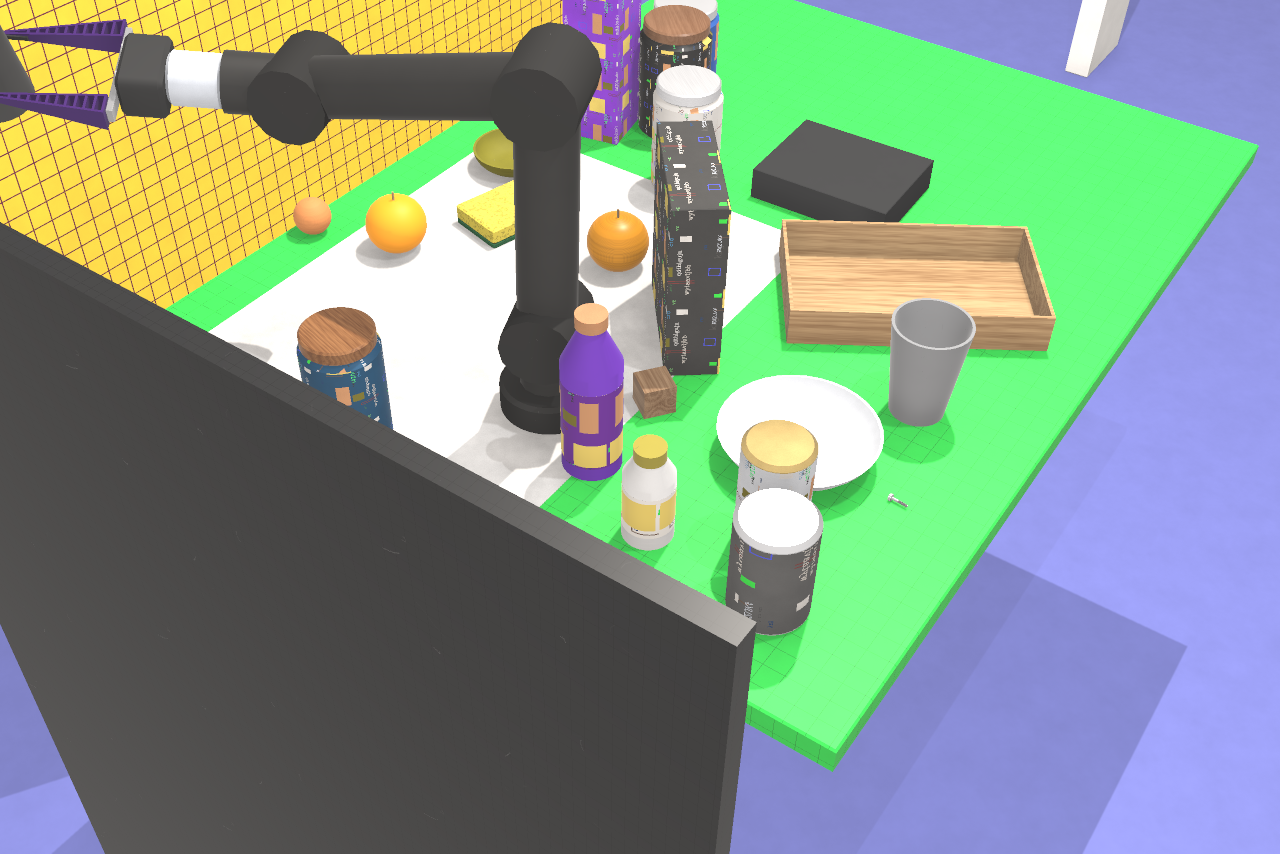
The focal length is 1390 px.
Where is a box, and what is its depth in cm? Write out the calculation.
Pixel: (840, 176)
Endpoints: (768, 155), (915, 202)
Size in pixels = √((915 - 768)² + (202 - 155)²) = 154 px
True size ≈ 18.3 cm
Depth = focal length × true size / size in pixels = 1390 × 18.3 / 154 = 165.2 cm
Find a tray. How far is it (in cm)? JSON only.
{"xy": [906, 263], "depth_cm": 157.6}
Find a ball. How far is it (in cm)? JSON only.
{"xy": [312, 215], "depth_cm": 157.2}
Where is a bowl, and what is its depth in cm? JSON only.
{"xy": [815, 409], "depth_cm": 137.8}
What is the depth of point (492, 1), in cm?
211.8
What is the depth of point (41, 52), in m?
1.503
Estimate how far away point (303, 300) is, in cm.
151.0
